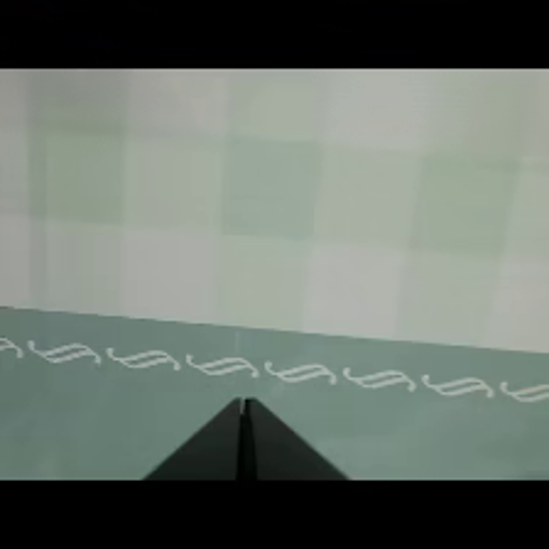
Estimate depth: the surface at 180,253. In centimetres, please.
24.9 centimeters
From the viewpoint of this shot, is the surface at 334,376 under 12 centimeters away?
no
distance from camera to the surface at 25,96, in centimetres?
23.2 centimeters
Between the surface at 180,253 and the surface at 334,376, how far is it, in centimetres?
9.2 centimeters
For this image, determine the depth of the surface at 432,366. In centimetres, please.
26.2 centimeters
